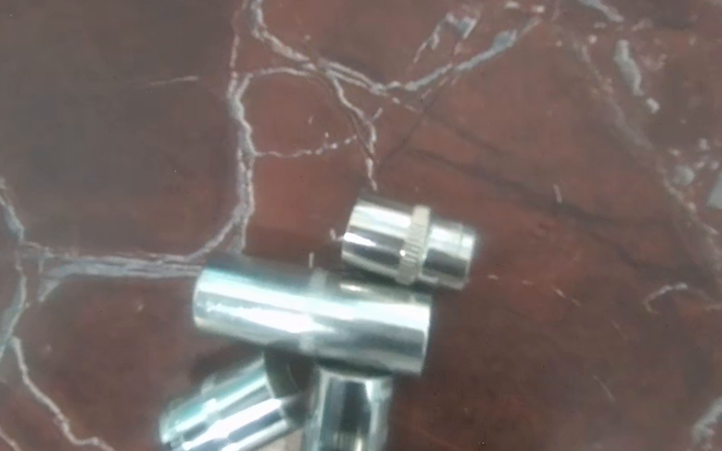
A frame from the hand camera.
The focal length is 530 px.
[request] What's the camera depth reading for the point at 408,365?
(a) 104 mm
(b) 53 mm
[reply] (a)
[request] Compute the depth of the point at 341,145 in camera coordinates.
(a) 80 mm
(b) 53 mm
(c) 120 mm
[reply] (c)
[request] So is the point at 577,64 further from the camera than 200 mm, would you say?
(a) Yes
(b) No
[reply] (b)
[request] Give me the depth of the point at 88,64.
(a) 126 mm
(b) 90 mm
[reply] (a)
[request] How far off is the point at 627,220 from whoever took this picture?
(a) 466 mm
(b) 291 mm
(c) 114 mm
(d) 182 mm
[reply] (c)
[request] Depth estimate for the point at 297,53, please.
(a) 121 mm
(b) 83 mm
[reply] (a)
